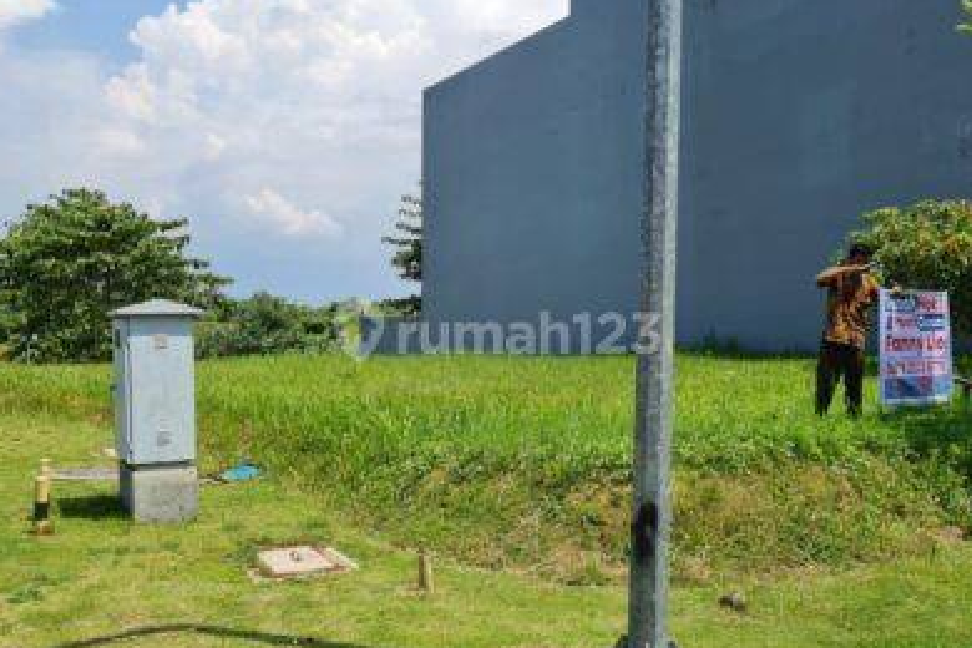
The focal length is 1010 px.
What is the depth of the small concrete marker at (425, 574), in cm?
643.0
